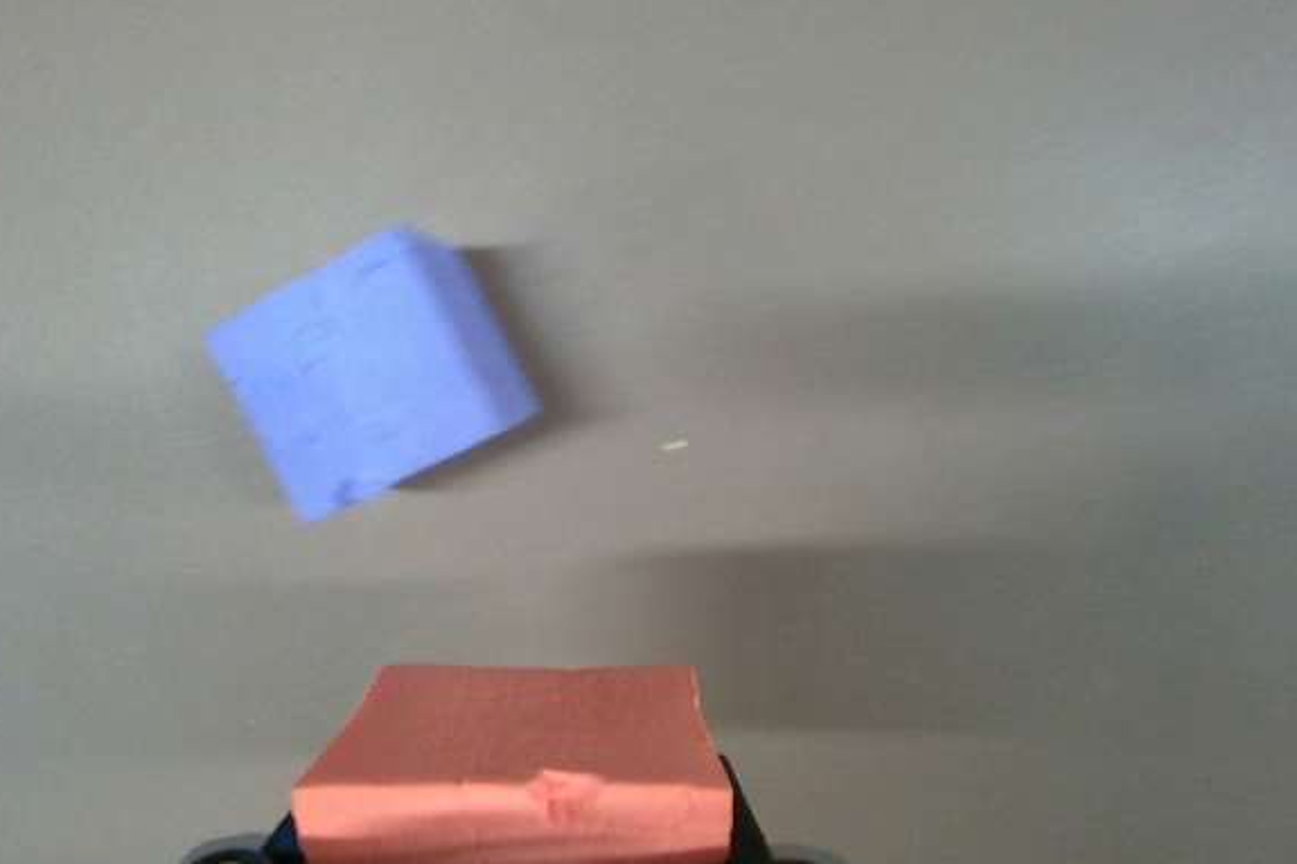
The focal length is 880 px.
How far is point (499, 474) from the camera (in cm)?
29.0
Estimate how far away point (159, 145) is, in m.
0.28
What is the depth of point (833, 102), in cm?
25.5
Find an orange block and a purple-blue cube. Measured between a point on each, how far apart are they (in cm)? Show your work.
Orange block: at (517, 829), depth ≈ 11.9 cm
Purple-blue cube: at (371, 371), depth ≈ 22.9 cm
Offset in the image plane ≈ 9.1 cm
Depth offset = 22.9 − 11.9 = 11.0 cm
Total distance = √(offset in the image plane² + depth offset²) = √(9.1² + 11.0²) = 14.3 cm
